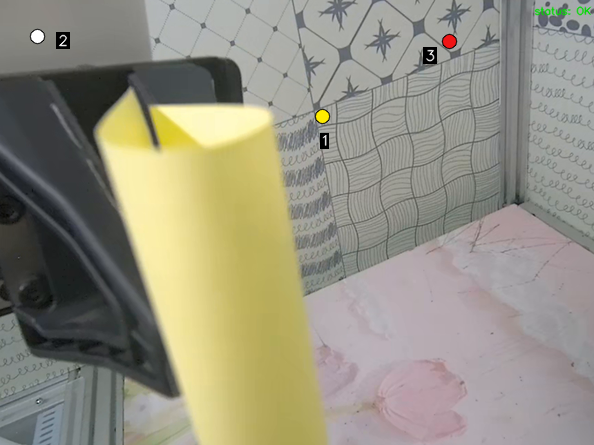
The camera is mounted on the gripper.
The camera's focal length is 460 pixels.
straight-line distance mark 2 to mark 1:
23.0 in
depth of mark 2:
5.0 in
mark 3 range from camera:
28.0 in
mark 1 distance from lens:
27.3 in
